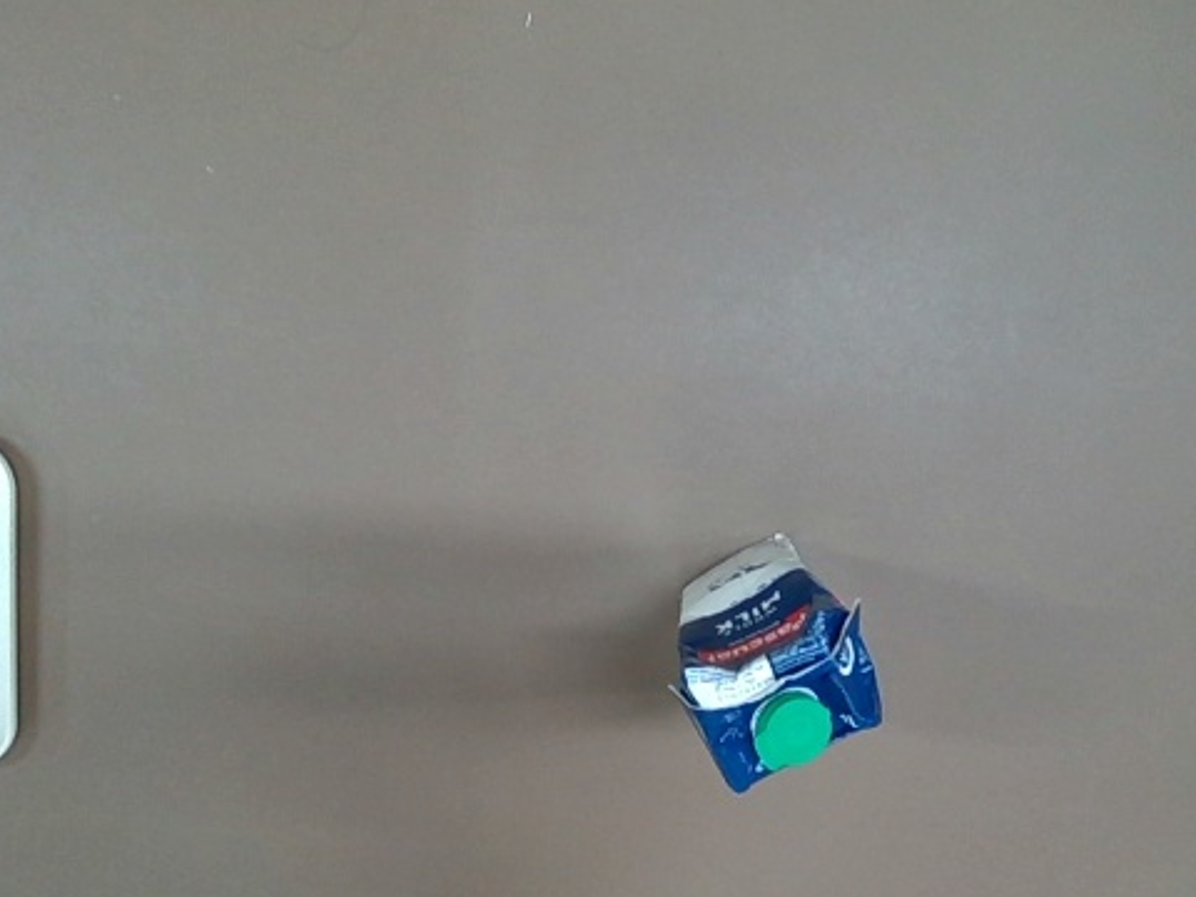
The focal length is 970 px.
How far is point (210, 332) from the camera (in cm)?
57.5
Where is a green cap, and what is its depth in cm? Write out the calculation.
Location: (791, 723)
Edges: (756, 737), (831, 719)
Size in the image = sqrt((831 - 756)**2 + (737 - 719)**2) = 77 px
Real size ~ 3.2 cm
Distance from the camera = focal length * real size / size in the image = 970 * 3.2 / 77 = 40.3 cm
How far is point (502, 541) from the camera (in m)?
0.595
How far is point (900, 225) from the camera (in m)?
0.552
